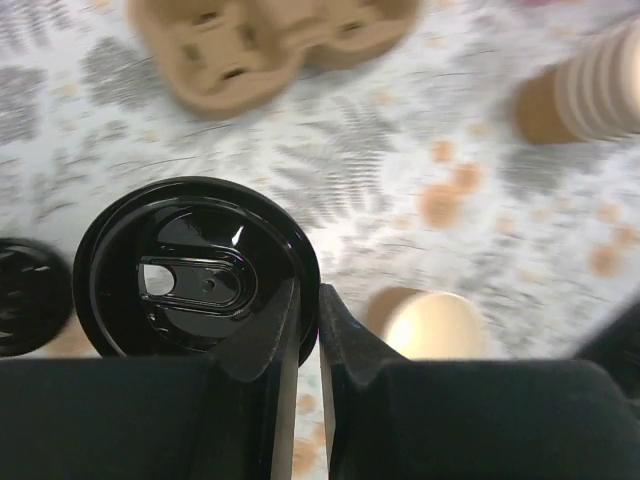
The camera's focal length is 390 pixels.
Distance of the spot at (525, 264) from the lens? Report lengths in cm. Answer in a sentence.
I'd estimate 42.5 cm.
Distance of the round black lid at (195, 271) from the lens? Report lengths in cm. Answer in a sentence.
I'd estimate 15.6 cm.
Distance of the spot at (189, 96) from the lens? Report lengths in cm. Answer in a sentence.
I'd estimate 27.1 cm.
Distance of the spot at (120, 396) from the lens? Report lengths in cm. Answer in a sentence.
I'd estimate 3.1 cm.
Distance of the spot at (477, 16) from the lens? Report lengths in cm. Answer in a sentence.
I'd estimate 38.9 cm.
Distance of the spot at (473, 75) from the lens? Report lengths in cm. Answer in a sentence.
I'd estimate 39.3 cm.
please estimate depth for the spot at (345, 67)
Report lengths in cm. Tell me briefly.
32.1 cm, roughly.
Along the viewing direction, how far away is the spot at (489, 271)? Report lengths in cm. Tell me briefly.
Around 41.6 cm.
